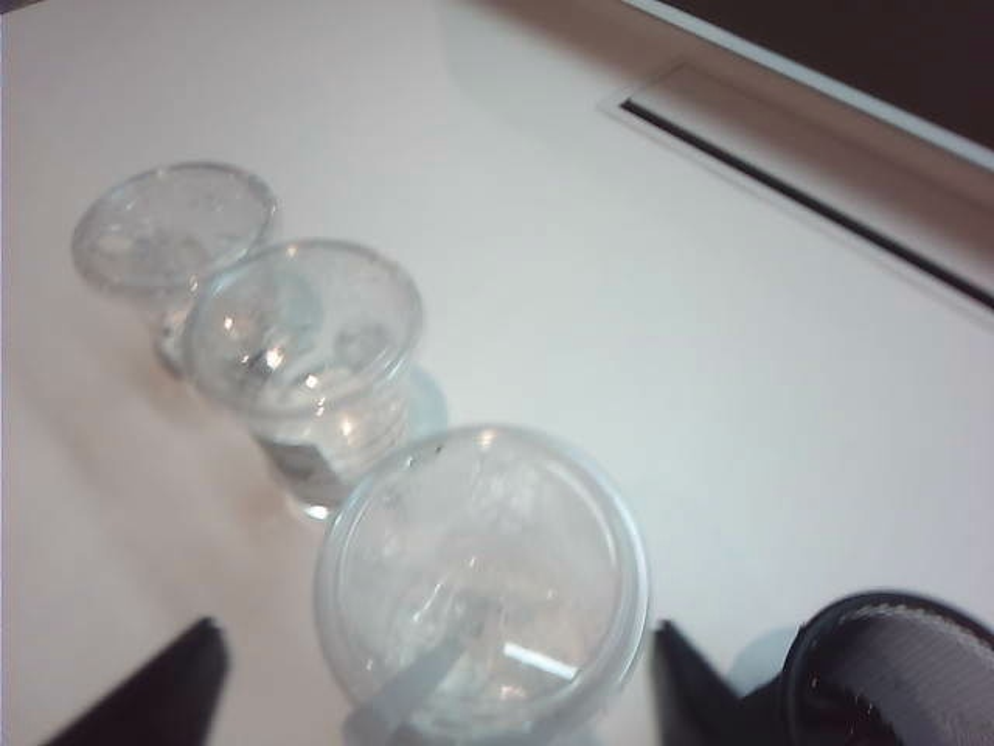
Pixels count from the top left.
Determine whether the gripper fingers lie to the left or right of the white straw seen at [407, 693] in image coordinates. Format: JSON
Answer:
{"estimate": "right"}
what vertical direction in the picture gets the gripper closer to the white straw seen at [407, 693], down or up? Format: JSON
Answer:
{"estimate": "down"}
